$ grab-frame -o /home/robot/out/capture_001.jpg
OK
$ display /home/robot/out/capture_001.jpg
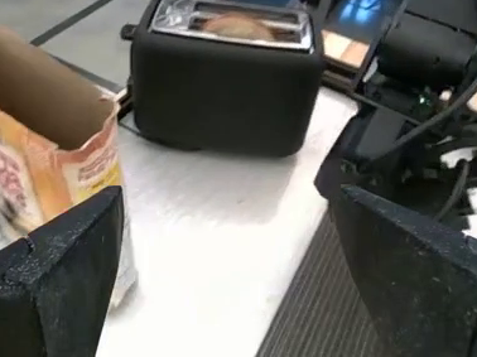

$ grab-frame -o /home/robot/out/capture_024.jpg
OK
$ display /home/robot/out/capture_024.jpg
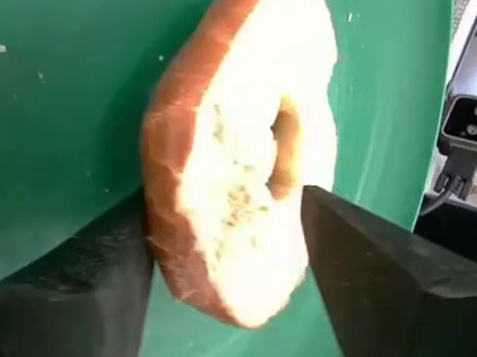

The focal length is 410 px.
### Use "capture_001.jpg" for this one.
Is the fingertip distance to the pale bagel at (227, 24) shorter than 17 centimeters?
No.

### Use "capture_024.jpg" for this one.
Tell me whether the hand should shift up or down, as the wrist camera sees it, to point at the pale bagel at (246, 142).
Up.

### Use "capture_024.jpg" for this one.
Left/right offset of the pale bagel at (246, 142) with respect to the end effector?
Right 0.3 centimeters.

